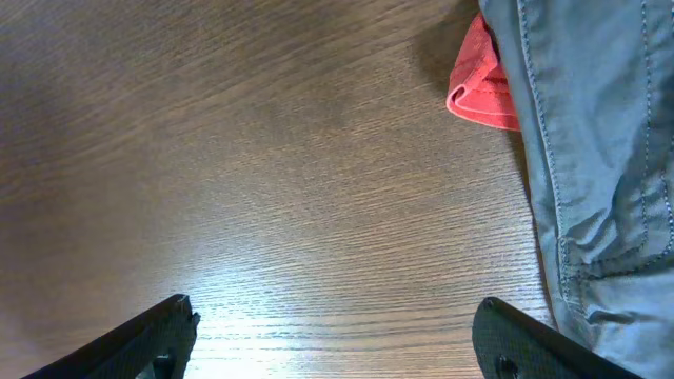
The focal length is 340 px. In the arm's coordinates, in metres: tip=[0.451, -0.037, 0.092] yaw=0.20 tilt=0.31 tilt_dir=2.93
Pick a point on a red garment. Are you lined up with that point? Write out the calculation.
Red garment: at (478, 98)
Spot straight below the gripper: (387, 200)
Gap right in the picture ≈ 0.039 m
Gap up in the picture ≈ 0.055 m
Picture right, in the arm's axes = (cos(yaw), sin(yaw)) = (cos(0.20), sin(0.20)) = (0.980, 0.199)
Picture up, in the arm's axes = (-sin(yaw), cos(yaw)) = (-0.199, 0.980)
Move = gap right × picture right + gap up × picture up = 0.039 × (0.980, 0.199) + 0.055 × (-0.199, 0.980) = (0.027, 0.062) m
Target = tip + move = (0.451, -0.037) + (0.027, 0.062) = (0.478, 0.025) m
Distance to move = √(0.027² + 0.062²) = 0.068 m
Lined up (within 0.02 m)? 0.068 ≥ 0.02, so no
